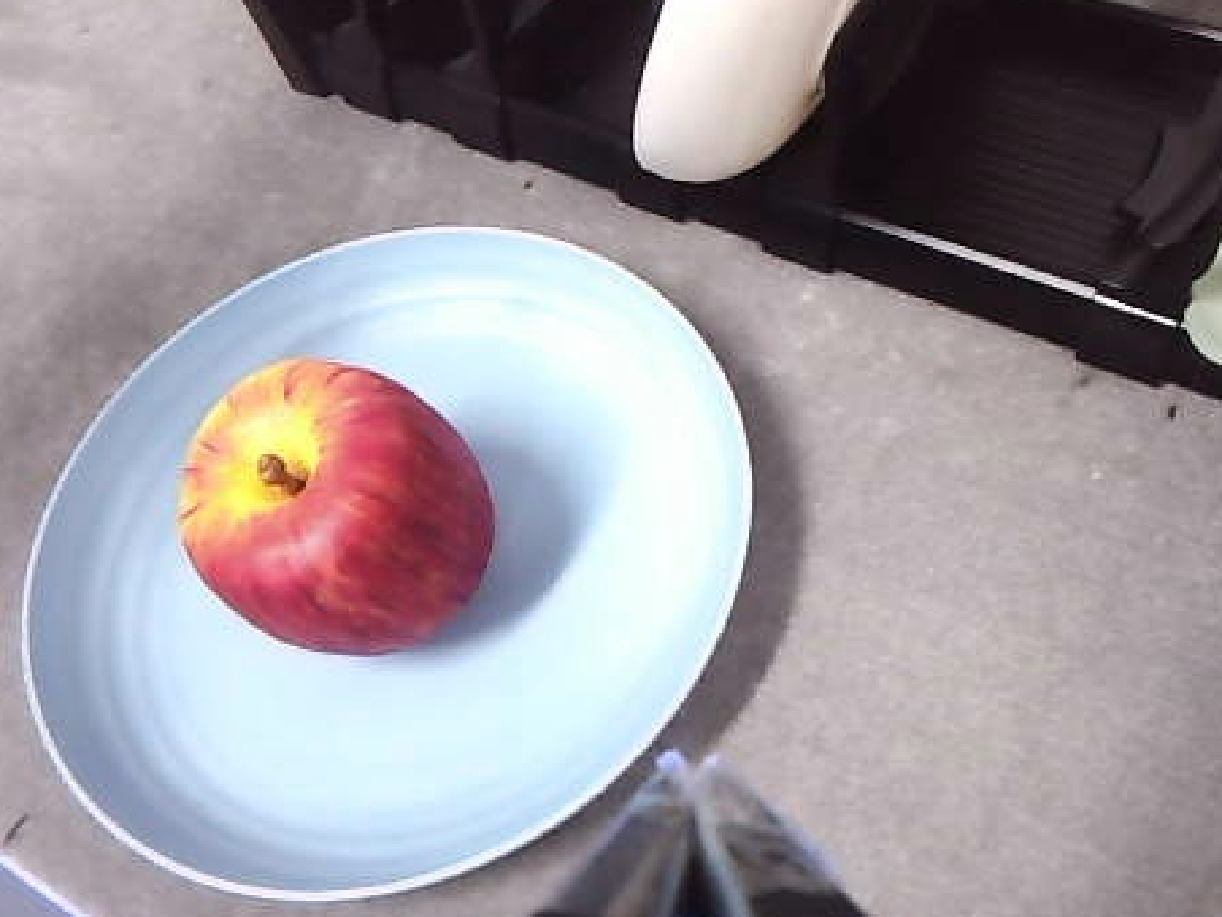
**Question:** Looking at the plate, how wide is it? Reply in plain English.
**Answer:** It measures about 20 cm.

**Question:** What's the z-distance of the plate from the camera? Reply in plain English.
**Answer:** Estimated at 34 cm.

